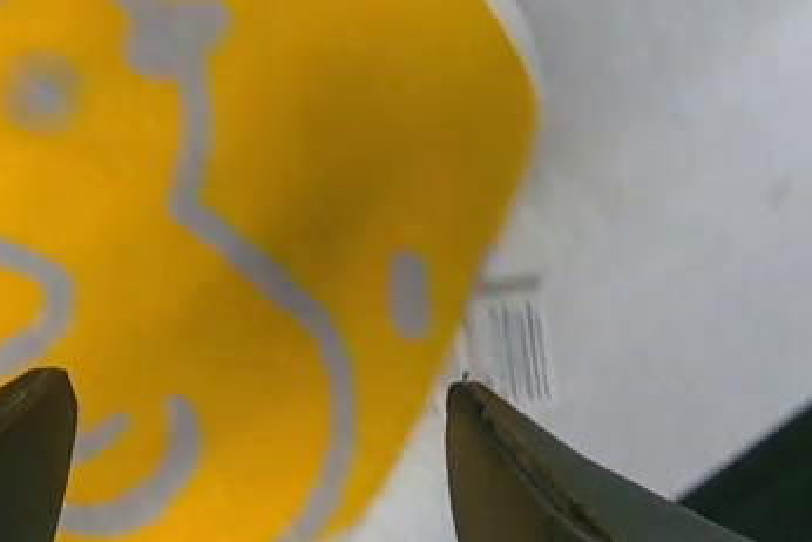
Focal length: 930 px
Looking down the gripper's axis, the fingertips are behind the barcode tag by 6.4 centimeters.
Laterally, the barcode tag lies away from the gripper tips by 6.1 centimeters to the right.
